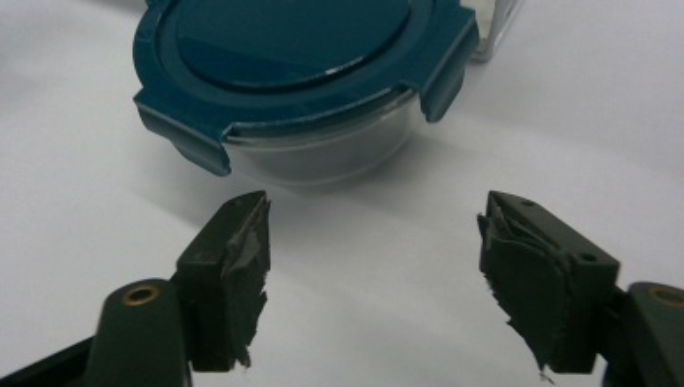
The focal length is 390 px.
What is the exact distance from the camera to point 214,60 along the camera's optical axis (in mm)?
164

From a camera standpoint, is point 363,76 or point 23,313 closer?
point 363,76

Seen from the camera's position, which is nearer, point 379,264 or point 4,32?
point 379,264

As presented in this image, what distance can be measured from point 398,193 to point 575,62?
0.138m

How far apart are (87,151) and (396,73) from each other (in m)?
0.209

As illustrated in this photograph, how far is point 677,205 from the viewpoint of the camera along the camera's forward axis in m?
0.177

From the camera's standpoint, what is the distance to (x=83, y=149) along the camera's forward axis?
24.7cm

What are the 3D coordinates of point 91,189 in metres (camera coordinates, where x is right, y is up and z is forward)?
(-0.150, 0.002, 0.229)

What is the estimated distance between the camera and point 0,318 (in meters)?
0.193

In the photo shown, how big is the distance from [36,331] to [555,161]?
0.274 meters

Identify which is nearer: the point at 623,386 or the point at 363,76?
the point at 623,386

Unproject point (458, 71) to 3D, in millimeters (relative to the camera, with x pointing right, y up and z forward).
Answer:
(50, 52, 163)

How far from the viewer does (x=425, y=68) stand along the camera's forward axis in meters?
0.148

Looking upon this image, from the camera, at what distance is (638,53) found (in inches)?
8.87

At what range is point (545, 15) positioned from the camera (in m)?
0.252

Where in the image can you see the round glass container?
(311, 83)

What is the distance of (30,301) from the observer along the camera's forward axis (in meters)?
0.196

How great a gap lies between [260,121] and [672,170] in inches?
7.79
